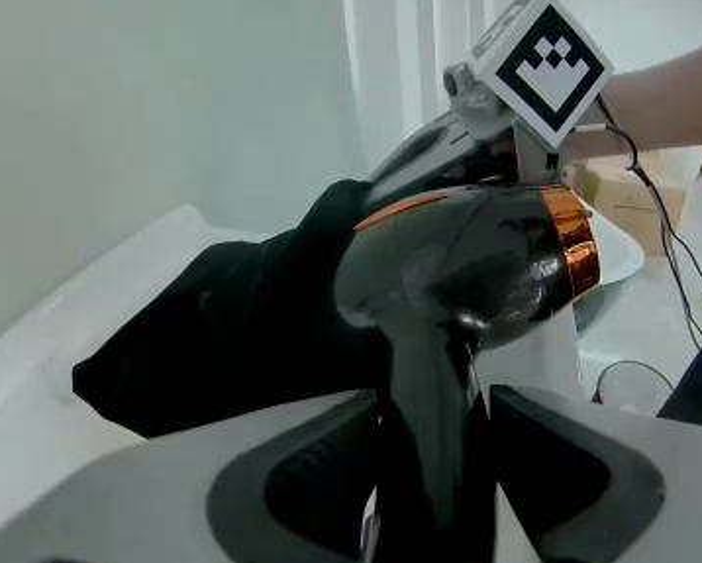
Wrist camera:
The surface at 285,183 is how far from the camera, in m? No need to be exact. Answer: ~0.80 metres.
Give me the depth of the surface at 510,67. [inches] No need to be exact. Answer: ~4 inches.
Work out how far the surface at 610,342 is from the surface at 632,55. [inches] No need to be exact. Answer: ~137 inches.
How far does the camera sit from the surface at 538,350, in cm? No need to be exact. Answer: ~17 centimetres.
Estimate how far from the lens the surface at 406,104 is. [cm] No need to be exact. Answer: ~97 centimetres.
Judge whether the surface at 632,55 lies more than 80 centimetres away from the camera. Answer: Yes.
